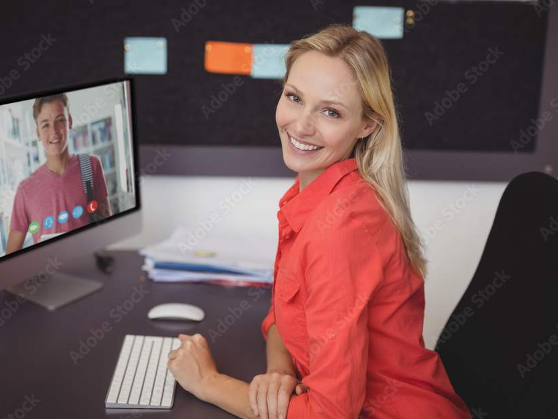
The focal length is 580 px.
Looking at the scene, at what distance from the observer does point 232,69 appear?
153cm

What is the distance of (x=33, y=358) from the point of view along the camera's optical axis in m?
1.05

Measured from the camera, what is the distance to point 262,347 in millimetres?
1113

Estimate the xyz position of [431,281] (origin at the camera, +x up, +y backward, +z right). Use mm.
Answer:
(-208, -1668, 443)

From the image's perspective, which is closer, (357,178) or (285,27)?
(357,178)

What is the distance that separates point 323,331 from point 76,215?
0.66 m

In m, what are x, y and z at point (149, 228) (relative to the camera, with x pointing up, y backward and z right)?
(-0.06, -1.67, -0.38)

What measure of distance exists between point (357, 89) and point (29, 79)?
3.29 feet

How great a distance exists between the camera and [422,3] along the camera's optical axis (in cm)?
149

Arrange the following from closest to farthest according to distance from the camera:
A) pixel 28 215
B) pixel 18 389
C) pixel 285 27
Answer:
pixel 18 389 < pixel 28 215 < pixel 285 27

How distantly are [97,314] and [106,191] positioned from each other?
28cm

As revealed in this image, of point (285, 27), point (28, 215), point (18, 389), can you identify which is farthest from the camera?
point (285, 27)

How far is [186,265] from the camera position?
137 centimetres

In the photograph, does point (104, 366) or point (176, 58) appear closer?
point (104, 366)

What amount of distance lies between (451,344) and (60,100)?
912 millimetres

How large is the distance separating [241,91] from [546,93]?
0.80 meters

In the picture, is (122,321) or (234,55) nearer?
(122,321)

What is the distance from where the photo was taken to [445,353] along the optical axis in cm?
112

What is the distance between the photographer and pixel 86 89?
121cm

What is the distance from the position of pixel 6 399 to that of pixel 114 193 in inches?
20.6

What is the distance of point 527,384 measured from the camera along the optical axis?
0.82 m

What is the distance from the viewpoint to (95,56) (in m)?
1.53

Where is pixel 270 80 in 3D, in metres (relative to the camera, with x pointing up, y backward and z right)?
(0.34, -1.54, -0.02)
